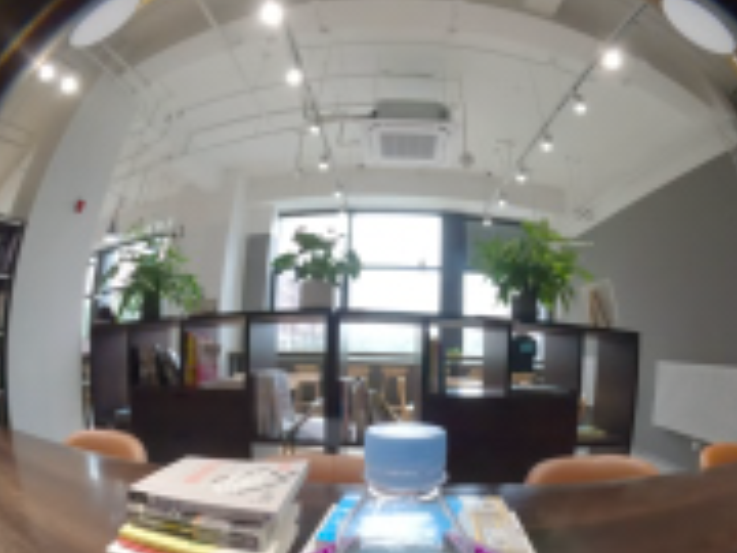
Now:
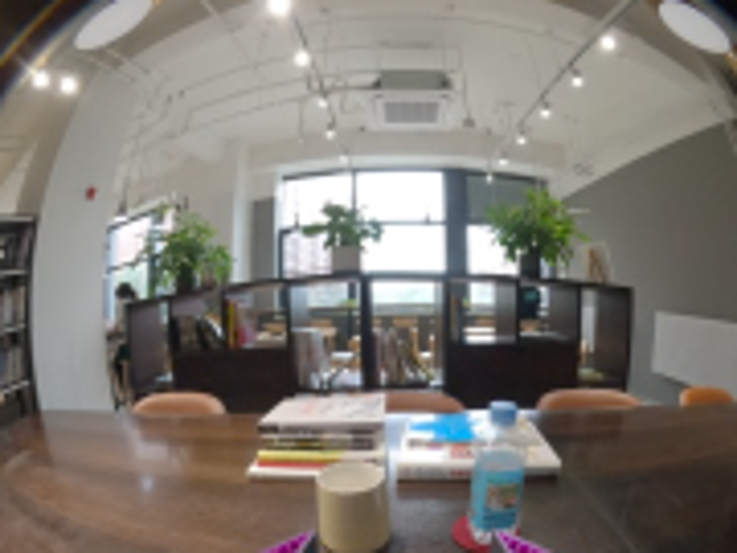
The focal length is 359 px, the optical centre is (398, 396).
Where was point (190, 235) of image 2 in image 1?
[159, 259]
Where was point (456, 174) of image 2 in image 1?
[454, 218]
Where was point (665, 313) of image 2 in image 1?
[668, 362]
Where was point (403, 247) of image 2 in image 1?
[396, 293]
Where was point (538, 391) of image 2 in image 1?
[530, 457]
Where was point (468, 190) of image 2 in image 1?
[466, 236]
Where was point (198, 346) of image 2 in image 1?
[157, 380]
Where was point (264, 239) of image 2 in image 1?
[256, 277]
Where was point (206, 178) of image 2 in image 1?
[203, 207]
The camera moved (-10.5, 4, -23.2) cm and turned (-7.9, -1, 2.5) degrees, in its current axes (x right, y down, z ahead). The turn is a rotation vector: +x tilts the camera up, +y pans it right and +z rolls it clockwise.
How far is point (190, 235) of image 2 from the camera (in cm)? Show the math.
Match in image 1: (159, 259)
Lens distortion: too large to triangulate
Depth by eye ≈ 162.8 cm
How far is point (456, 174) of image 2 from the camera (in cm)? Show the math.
Match in image 1: (454, 218)
Lens distortion: too large to triangulate
Depth by eye ≈ 538.0 cm
